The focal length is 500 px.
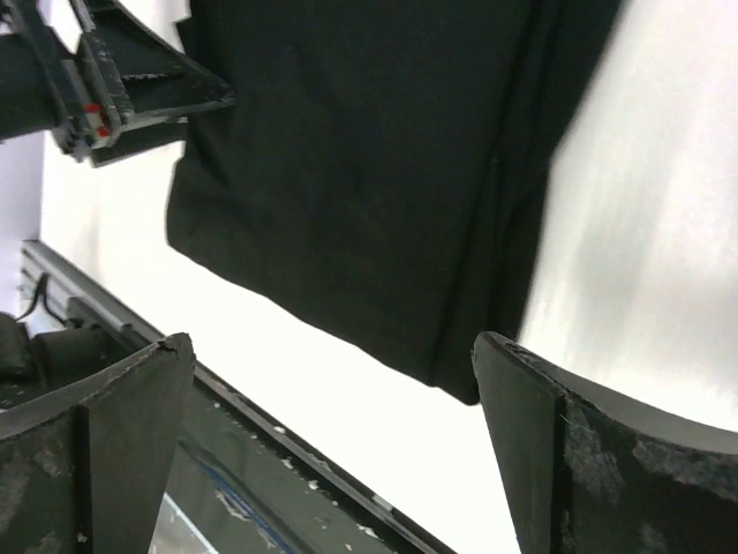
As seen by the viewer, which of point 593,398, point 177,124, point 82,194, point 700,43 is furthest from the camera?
point 82,194

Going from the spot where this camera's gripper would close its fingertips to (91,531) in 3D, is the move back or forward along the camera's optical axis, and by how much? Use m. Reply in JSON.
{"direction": "back", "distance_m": 0.063}

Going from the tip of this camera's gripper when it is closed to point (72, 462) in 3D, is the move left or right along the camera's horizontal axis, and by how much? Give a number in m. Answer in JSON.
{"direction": "left", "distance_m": 0.039}

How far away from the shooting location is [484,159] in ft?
0.771

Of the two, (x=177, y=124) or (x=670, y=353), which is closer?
(x=670, y=353)

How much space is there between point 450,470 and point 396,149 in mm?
171

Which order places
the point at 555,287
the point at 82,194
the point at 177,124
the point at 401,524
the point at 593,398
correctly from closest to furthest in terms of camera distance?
the point at 593,398, the point at 555,287, the point at 401,524, the point at 177,124, the point at 82,194

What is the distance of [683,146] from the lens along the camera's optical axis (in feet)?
0.628

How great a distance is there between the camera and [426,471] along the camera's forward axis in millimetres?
271

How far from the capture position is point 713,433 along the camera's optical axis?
0.255 feet

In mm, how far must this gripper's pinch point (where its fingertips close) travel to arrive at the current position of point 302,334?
182

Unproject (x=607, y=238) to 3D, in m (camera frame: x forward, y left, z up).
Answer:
(0.209, -0.097, 0.016)

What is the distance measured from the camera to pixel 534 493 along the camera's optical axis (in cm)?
10.7

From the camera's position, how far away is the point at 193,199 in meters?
0.377

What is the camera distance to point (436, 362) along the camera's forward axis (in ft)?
0.852

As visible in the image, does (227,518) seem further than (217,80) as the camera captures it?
Yes

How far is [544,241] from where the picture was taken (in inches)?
8.86

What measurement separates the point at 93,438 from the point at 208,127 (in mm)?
312

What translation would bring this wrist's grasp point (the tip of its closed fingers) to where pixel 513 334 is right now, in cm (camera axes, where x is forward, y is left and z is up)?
(8.6, -7.7, -0.6)

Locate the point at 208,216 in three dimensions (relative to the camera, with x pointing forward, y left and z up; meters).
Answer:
(0.367, 0.121, 0.045)

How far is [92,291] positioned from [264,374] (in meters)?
0.305

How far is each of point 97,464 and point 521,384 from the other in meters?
0.089

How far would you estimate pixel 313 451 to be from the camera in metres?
0.326

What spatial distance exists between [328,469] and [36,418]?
260 mm

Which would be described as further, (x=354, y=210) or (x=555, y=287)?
(x=354, y=210)

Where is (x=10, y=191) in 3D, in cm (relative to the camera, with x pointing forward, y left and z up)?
(67.2, 50.9, 12.2)
